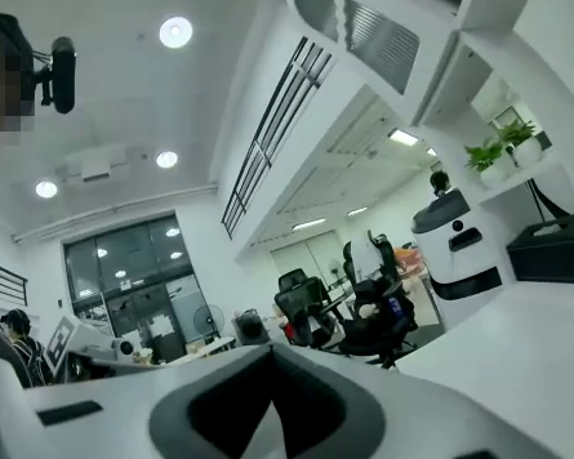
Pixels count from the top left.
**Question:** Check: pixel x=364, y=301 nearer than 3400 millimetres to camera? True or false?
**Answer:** True.

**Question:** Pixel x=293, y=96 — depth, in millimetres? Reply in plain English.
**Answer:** The z-distance from the camera to pixel x=293, y=96 is 2545 millimetres.

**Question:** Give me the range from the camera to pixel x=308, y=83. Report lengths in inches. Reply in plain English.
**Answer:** The camera is separated from pixel x=308, y=83 by 91.3 inches.

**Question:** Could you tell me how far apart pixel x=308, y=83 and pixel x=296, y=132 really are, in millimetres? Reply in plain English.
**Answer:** From pixel x=308, y=83 to pixel x=296, y=132 it is 701 millimetres.

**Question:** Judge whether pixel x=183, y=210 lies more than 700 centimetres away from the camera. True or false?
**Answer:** False.

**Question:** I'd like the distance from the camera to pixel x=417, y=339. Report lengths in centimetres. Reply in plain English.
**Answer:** The camera is separated from pixel x=417, y=339 by 139.7 centimetres.

